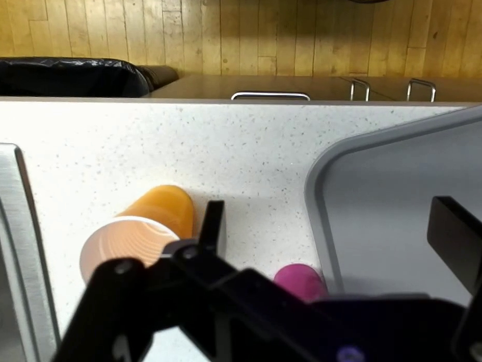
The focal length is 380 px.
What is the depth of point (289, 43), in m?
1.181
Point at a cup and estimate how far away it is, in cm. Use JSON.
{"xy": [155, 222], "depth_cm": 29.2}
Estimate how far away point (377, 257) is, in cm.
43.0
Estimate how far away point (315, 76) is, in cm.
120.1
